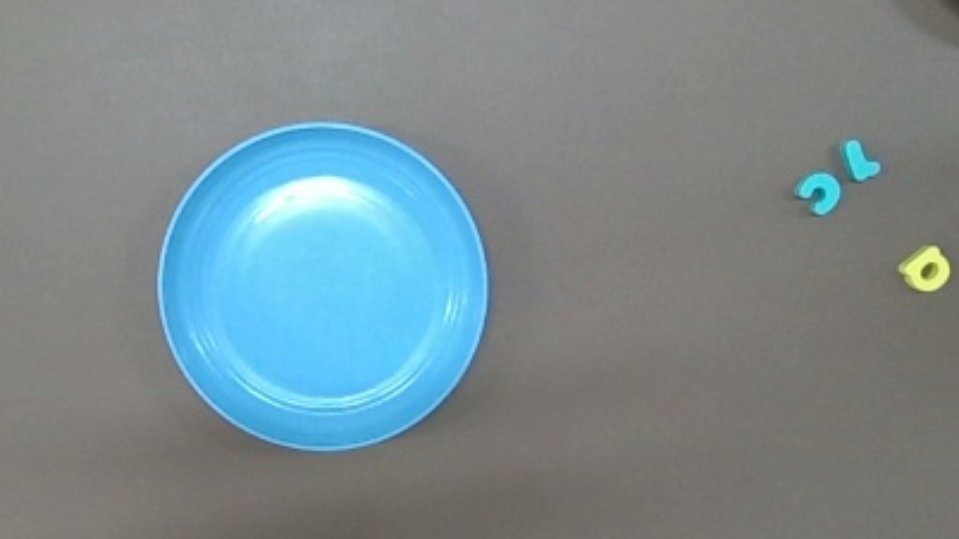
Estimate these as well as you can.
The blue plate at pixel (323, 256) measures 0.196 meters across.
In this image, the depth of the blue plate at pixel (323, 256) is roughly 0.567 meters.
